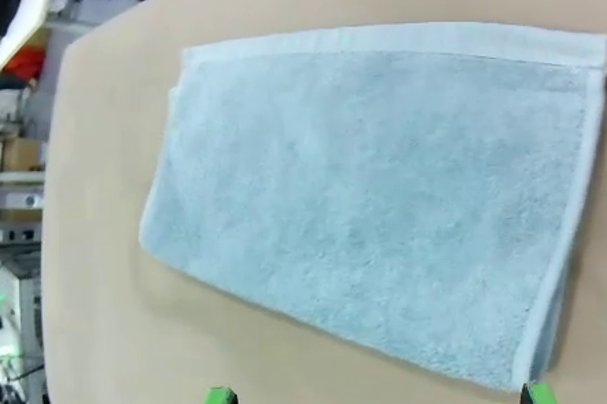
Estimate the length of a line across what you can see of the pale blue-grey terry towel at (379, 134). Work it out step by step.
Actual span ~ 18.4 cm
Edges: (337, 335), (403, 25)
Span in the image = sqrt((403 - 337)**2 + (335 - 25)**2) = 317 px
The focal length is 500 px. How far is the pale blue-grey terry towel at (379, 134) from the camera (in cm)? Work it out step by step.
Distance from the camera = focal length * actual span / span in the image = 500 * 18.4 / 317 = 29.0 cm
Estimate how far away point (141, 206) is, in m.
0.452
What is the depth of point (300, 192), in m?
0.311
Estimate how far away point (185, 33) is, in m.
0.398
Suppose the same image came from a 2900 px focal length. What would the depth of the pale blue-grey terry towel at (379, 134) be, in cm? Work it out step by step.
Distance from the camera = focal length * actual span / span in the image = 2900 * 18.4 / 317 = 168.3 cm
